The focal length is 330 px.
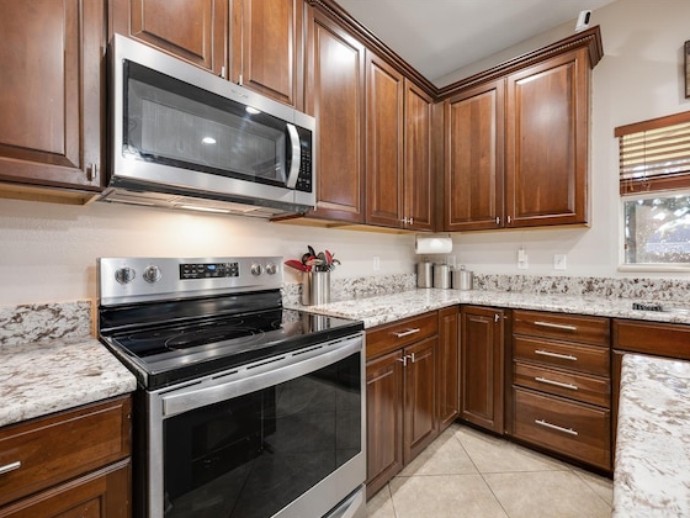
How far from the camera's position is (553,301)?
2015mm

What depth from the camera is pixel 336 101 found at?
5.95 ft

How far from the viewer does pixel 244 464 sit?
3.40 ft

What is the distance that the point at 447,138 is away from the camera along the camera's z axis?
2.61m

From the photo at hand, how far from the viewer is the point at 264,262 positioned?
175 centimetres

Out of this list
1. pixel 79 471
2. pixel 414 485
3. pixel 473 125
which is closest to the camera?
pixel 79 471

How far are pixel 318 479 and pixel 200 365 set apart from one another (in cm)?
72

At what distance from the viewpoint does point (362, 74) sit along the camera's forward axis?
1965 mm

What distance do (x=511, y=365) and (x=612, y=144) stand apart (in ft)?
5.30

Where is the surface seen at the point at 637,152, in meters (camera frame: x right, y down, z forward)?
(1.89, -0.69, 2.09)

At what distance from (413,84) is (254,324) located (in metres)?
2.02

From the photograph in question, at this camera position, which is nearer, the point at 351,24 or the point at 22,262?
the point at 22,262

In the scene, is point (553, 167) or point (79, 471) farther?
point (553, 167)

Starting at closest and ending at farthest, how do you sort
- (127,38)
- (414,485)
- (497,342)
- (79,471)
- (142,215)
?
(79,471)
(127,38)
(142,215)
(414,485)
(497,342)

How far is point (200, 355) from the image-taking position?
99 cm

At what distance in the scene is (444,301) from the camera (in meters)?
2.11

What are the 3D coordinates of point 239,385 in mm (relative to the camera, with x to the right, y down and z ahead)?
(-315, 380, 1002)

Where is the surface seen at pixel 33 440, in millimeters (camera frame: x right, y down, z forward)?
(-672, 394, 733)

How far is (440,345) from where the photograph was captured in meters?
2.06

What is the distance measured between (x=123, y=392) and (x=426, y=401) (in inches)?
63.0

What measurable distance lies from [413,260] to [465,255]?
44cm

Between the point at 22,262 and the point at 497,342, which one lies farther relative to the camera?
the point at 497,342

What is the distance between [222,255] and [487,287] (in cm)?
206
